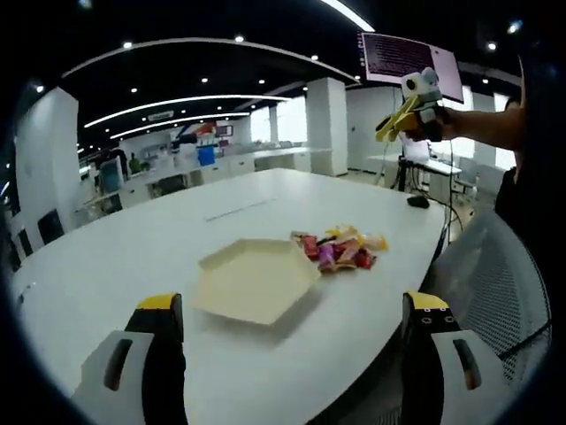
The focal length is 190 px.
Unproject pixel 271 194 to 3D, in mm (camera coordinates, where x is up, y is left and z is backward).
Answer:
(91, 84, -791)

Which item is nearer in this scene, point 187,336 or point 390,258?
point 187,336

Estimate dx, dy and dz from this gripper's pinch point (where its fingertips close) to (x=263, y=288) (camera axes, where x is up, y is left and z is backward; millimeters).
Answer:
(-68, 41, -165)

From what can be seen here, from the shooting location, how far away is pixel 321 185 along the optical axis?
896mm

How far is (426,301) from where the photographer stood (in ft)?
0.261

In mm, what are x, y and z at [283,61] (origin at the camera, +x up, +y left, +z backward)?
(3286, 156, -2997)

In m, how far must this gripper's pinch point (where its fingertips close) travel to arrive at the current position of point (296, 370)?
0.131

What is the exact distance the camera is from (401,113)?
0.264 m

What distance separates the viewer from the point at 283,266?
342 millimetres

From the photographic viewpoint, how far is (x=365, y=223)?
49.6 cm

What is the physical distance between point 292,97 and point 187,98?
3.286 meters

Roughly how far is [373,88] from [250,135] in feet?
14.230

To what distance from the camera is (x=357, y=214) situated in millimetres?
556

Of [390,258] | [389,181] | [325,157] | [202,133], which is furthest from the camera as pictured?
[202,133]

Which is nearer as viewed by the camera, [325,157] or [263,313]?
[263,313]

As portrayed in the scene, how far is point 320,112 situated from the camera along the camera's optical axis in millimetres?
4084

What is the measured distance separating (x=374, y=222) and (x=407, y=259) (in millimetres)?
183

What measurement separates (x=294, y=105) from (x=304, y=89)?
2.162 feet

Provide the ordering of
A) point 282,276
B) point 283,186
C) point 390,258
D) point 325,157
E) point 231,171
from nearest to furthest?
point 282,276, point 390,258, point 283,186, point 231,171, point 325,157

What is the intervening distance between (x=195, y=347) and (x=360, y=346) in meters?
0.215

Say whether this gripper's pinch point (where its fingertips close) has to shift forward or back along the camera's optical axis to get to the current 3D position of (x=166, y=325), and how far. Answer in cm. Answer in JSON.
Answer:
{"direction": "back", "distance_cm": 6.0}

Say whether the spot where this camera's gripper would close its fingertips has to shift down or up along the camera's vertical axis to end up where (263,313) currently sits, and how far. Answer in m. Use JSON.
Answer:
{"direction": "down", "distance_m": 0.089}

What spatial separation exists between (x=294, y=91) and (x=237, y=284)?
6.257m

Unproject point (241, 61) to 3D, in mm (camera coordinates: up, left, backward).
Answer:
(3164, 1005, -2781)

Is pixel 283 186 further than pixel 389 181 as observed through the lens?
No

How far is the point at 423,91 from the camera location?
9.01 inches

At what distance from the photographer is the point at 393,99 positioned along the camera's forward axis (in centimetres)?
346.8
